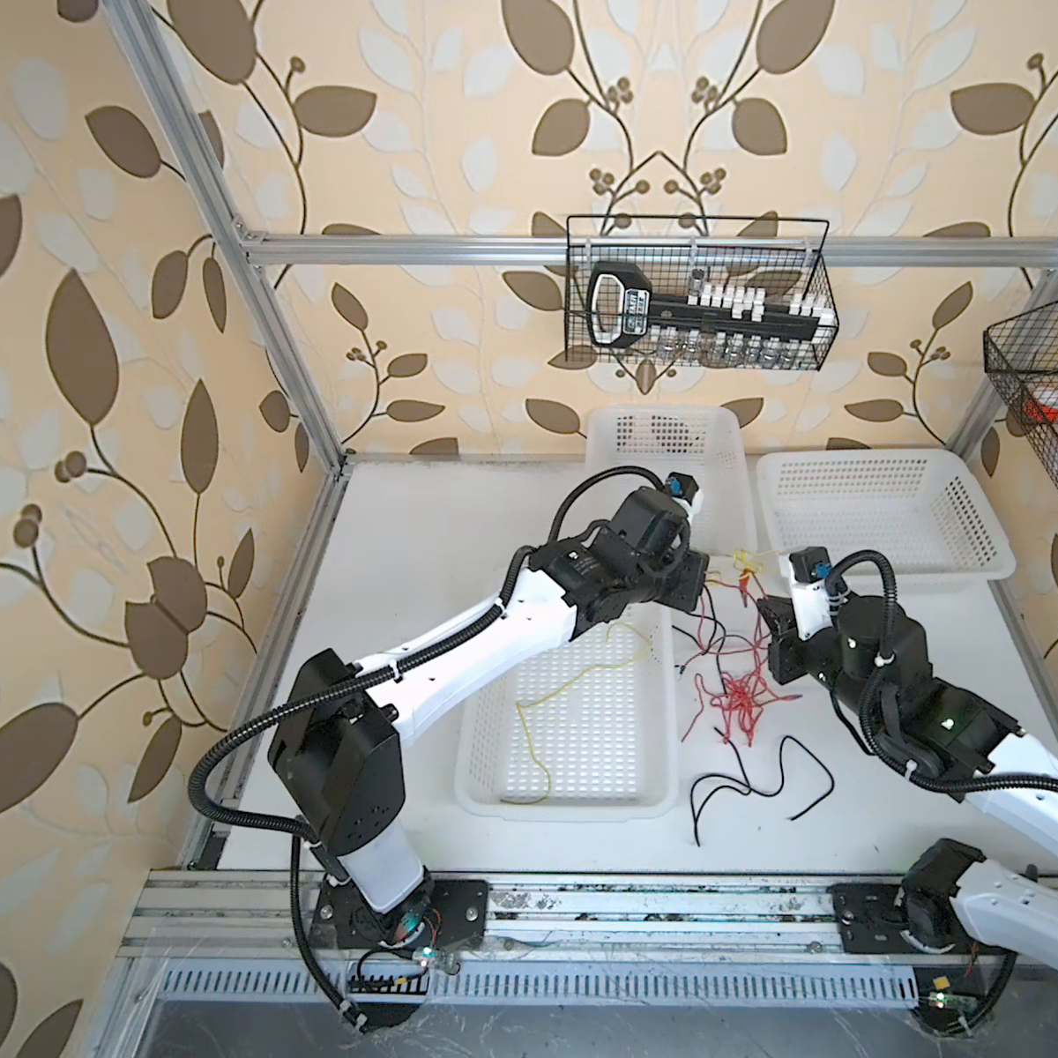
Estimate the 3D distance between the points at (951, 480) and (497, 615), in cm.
87.7
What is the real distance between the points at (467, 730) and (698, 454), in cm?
65.9
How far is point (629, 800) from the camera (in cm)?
83.8
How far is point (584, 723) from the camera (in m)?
0.902
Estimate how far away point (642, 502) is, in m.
0.605
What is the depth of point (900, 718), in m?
0.564
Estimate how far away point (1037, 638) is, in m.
1.033
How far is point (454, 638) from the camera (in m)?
0.497
